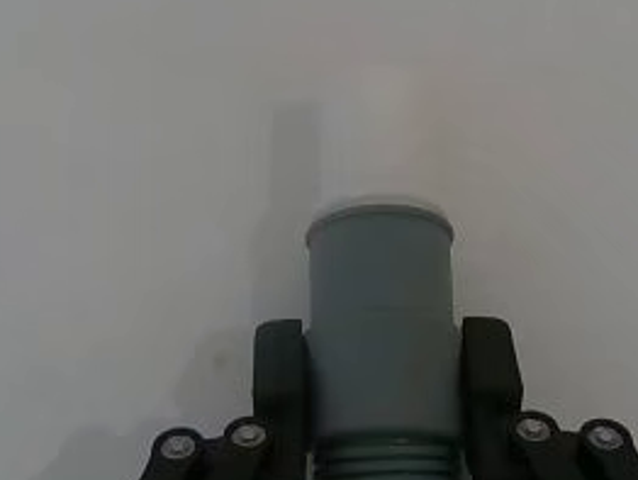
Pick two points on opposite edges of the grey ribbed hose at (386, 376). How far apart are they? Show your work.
Physical size ≈ 2.5 cm
Opposite edges: (315, 380), (456, 374)
Size in the image = sqrt((456 - 315)^2 + (380 - 374)^2) = 141 px
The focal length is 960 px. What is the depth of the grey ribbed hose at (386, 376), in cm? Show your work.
Distance from the camera = focal length * physical size / size in the image = 960 * 2.5 / 141 = 17.0 cm
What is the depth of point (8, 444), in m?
0.196
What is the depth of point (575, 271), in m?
0.203
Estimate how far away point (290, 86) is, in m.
0.227
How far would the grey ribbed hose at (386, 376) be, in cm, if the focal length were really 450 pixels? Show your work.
Distance from the camera = focal length * physical size / size in the image = 450 * 2.5 / 141 = 8.0 cm
